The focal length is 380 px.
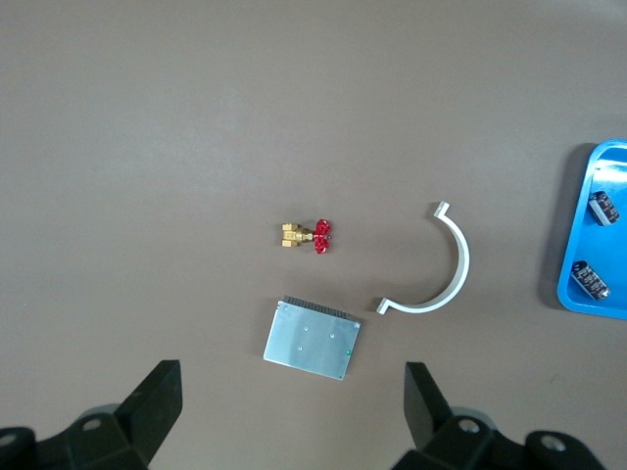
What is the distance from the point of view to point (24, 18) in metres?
0.566

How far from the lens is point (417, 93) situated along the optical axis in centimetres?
57.3

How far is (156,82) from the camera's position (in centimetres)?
57.5

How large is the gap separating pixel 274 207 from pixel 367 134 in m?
0.182

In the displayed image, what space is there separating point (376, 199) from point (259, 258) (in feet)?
0.681

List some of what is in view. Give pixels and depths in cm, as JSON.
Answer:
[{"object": "capacitors", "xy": [590, 277], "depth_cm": 57.5}, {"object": "metal box", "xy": [313, 337], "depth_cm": 58.3}]

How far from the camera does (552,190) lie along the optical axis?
0.589 m

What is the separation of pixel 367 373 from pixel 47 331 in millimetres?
537

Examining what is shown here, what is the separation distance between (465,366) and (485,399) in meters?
0.068

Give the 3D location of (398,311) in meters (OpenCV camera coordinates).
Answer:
(0.132, 0.118, 0.615)

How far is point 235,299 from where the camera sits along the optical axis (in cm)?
61.6

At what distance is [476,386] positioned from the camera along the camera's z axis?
630mm

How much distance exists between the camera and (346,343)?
583 mm

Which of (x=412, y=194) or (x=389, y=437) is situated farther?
(x=389, y=437)

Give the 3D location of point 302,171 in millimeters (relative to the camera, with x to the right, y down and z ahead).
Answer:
(-22, -105, 589)

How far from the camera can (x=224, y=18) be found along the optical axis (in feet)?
1.846

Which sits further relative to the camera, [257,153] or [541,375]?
[541,375]
